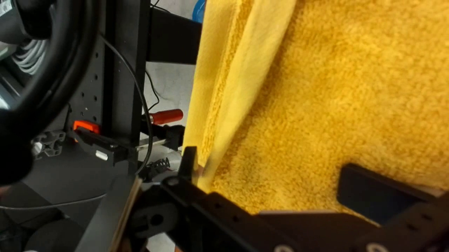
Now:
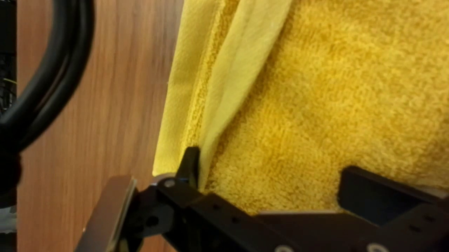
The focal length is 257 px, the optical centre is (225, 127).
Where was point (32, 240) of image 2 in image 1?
out of view
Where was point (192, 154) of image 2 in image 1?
moved
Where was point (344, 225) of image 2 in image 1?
on the gripper
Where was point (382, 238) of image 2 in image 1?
on the gripper
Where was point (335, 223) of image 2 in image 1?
on the gripper
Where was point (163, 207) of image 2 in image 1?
on the gripper
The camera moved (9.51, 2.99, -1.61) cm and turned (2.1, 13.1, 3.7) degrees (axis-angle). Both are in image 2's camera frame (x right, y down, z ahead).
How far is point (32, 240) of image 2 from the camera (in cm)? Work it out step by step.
Match in image 1: out of view, so can't triangulate
Estimated depth ≈ 21.5 cm
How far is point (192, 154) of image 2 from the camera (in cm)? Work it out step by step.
Match in image 1: it moved, so can't triangulate
Estimated depth ≈ 14.0 cm
